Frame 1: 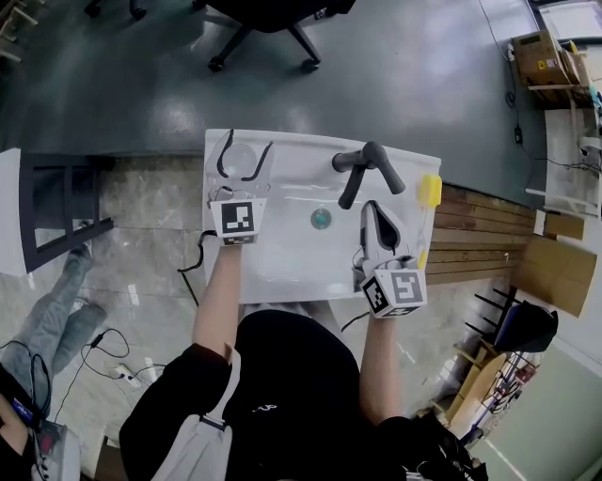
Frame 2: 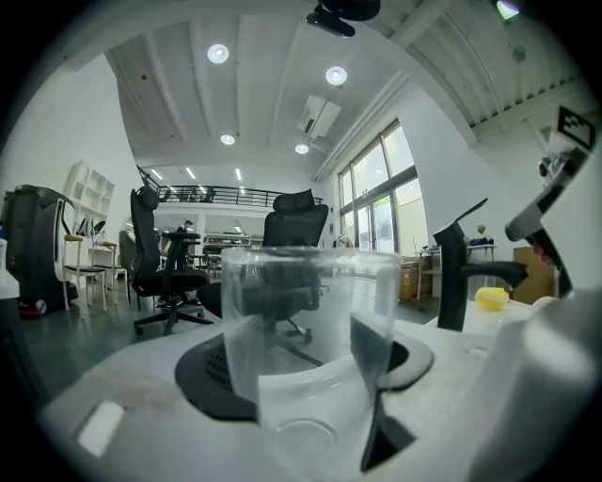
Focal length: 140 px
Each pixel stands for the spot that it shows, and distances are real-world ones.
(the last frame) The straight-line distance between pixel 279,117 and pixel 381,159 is 3.81 metres.
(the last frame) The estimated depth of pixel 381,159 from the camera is 3.44 metres.
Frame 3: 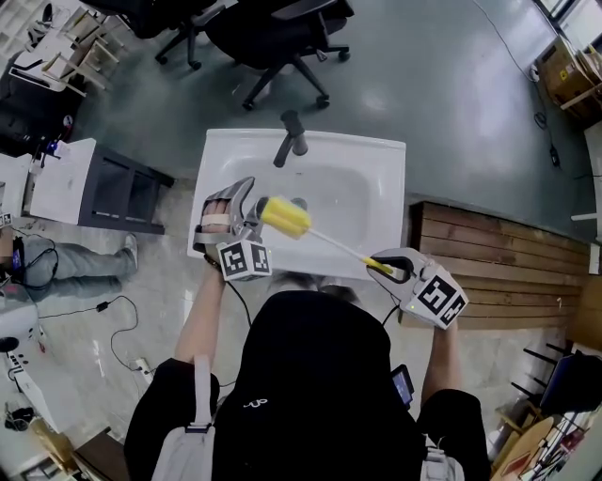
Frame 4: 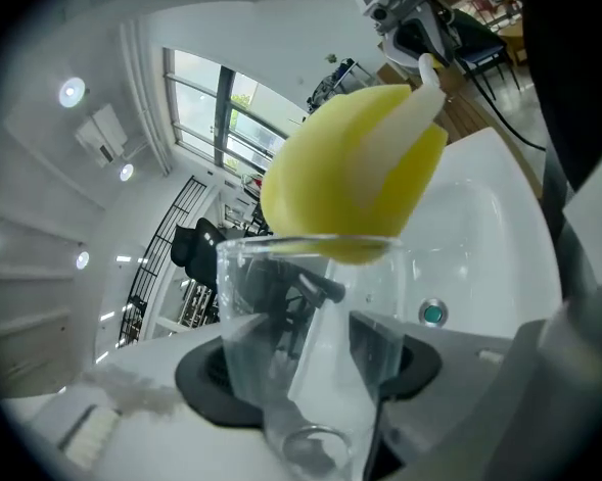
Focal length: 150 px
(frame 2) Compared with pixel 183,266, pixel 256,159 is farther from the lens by 4.24 metres.
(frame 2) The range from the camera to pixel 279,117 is 3.98 metres.
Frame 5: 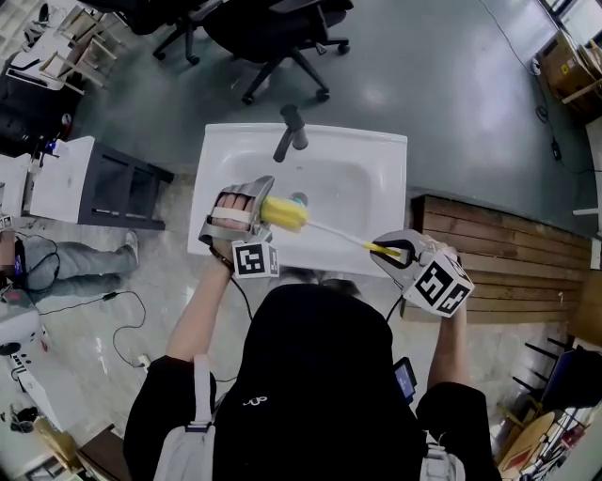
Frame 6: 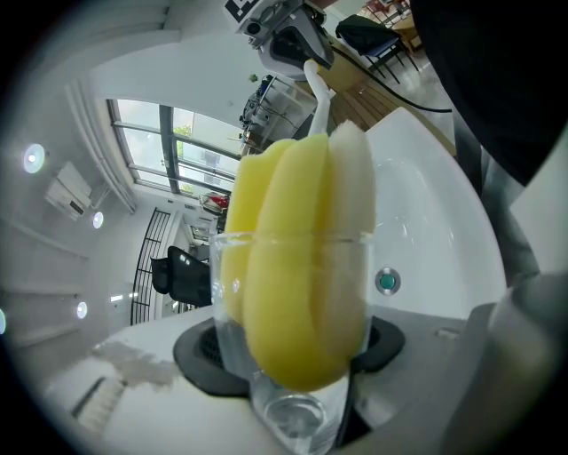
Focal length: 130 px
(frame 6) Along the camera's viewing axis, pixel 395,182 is 0.21 metres out.
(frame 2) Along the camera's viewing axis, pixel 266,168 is 5.51 metres out.
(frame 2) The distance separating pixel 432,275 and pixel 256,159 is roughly 6.87 metres.
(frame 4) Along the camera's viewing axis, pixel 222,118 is 2.77 metres out.
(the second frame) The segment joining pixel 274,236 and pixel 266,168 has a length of 5.77 metres.
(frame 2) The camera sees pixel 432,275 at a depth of 1.91 metres.
